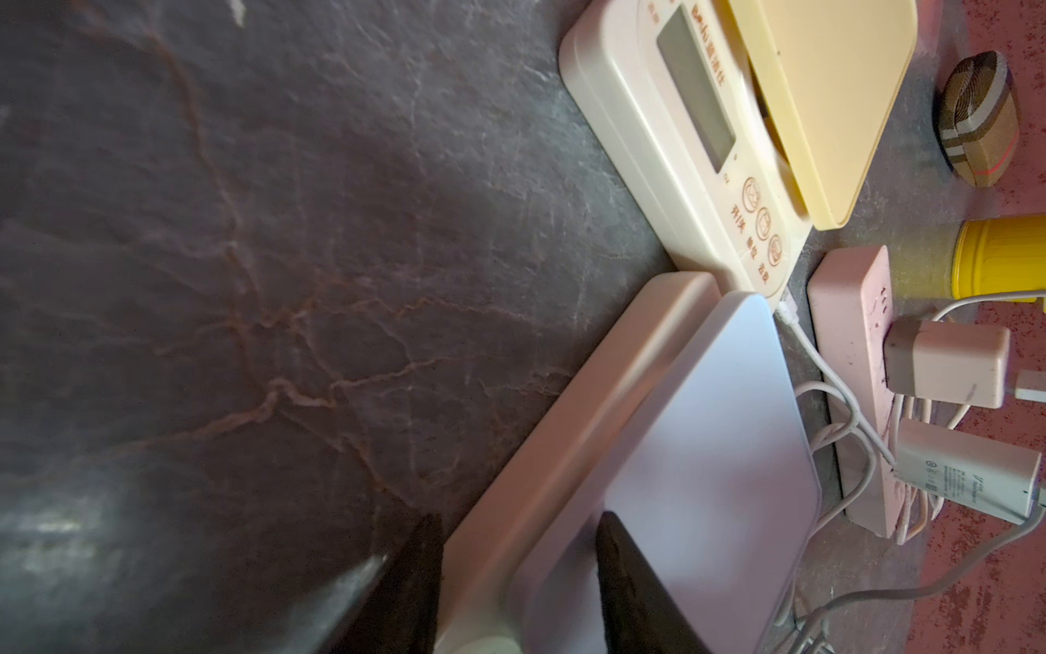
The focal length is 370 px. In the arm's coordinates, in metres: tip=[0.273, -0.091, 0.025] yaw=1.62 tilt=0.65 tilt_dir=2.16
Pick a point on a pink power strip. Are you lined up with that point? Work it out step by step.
Pink power strip: at (847, 291)
Going straight down, the gripper lands at: (519, 532)
Offset right in the picture: about 0.219 m
Offset up in the picture: about 0.048 m
Picture right, in the arm's axes = (cos(yaw), sin(yaw)) = (cos(1.62), sin(1.62)) = (-0.049, 0.999)
Picture up, in the arm's axes = (-sin(yaw), cos(yaw)) = (-0.999, -0.049)
Move = offset right * picture right + offset up * picture up = 0.219 * (-0.049, 0.999) + 0.048 * (-0.999, -0.049) = (-0.059, 0.216) m
New position = tip + move = (0.273, -0.091) + (-0.059, 0.216) = (0.214, 0.125) m
Length of the move = sqrt((-0.059)^2 + 0.216^2) = 0.224 m
Lined up (within 0.02 m)? 0.224 >= 0.02, so no
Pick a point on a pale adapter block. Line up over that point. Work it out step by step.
Pale adapter block: at (946, 359)
Going straight down, the gripper lands at: (519, 532)
Offset right in the picture: about 0.260 m
Offset up in the picture: about 0.013 m
Picture right, in the arm's axes = (cos(yaw), sin(yaw)) = (cos(1.62), sin(1.62)) = (-0.049, 0.999)
Picture up, in the arm's axes = (-sin(yaw), cos(yaw)) = (-0.999, -0.049)
Move = offset right * picture right + offset up * picture up = 0.260 * (-0.049, 0.999) + 0.013 * (-0.999, -0.049) = (-0.026, 0.259) m
New position = tip + move = (0.273, -0.091) + (-0.026, 0.259) = (0.247, 0.168) m
Length of the move = sqrt((-0.026)^2 + 0.259^2) = 0.260 m
Already lined up (within 0.02 m)? 0.260 >= 0.02, so no
